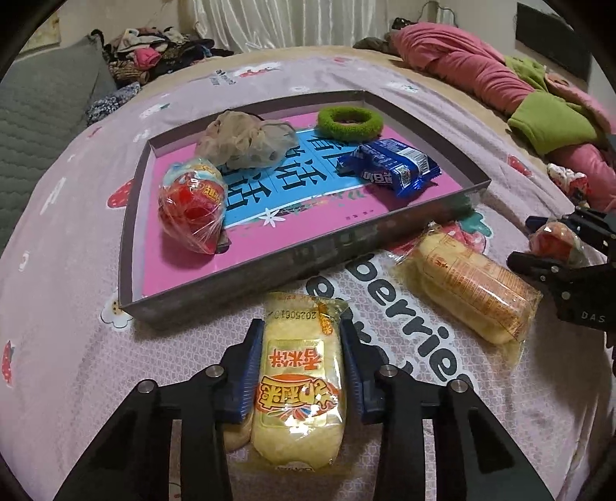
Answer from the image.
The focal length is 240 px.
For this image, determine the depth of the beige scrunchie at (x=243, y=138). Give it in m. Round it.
0.18 m
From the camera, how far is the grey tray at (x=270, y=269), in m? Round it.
0.13 m
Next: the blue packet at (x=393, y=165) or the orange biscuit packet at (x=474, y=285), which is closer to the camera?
The orange biscuit packet
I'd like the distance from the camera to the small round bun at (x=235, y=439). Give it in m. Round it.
0.08 m
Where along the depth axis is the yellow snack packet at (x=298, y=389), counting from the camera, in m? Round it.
0.09 m
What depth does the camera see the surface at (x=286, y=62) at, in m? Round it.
0.51 m
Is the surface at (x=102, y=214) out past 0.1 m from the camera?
Yes
